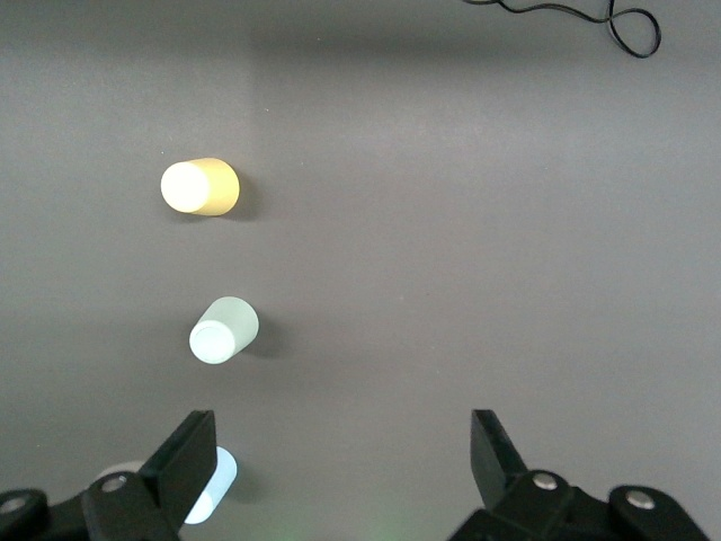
Depth to the surface at (26, 124), please. No need to be exact.
About 0.56 meters.
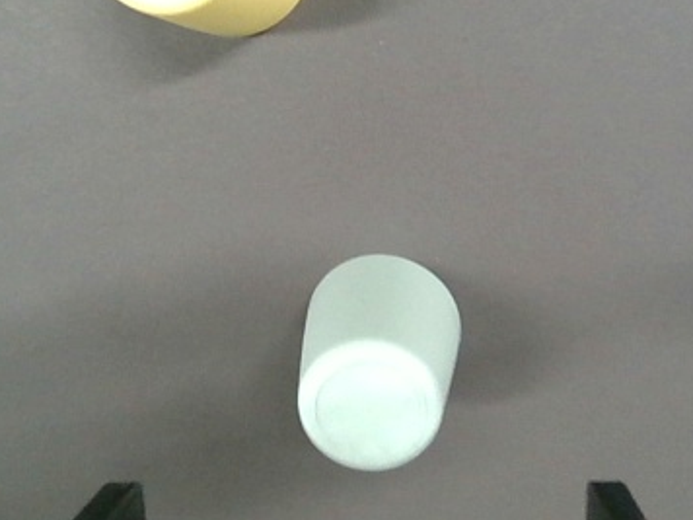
Depth to the surface at (612, 476), please. No need to be exact.
About 0.39 meters.
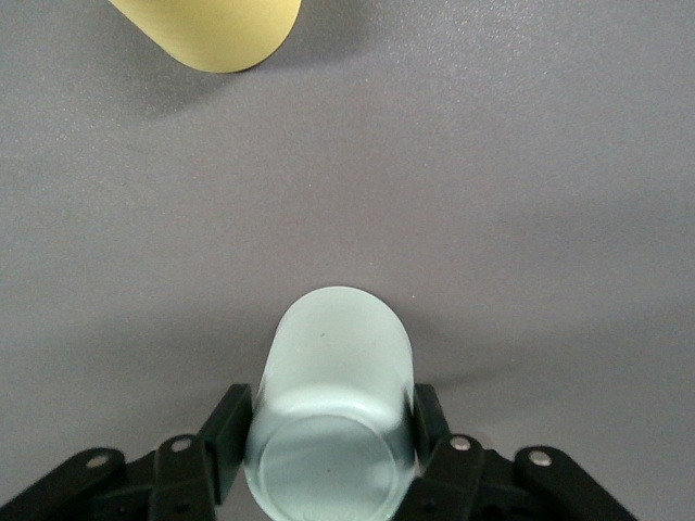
Depth to the surface at (392, 364), please. No need to be exact.
About 0.16 meters.
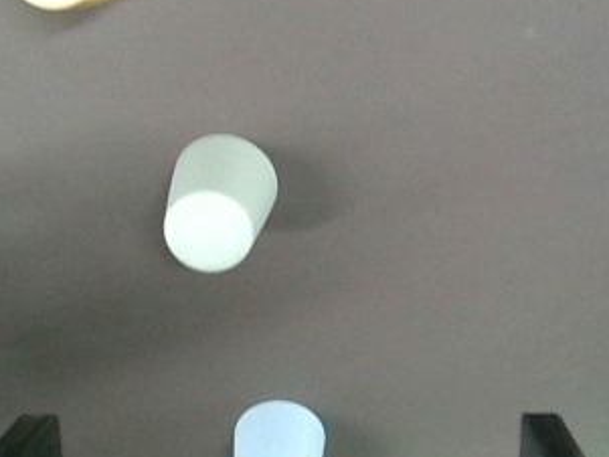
Depth to the surface at (440, 423), please. No need to be exact.
About 0.66 meters.
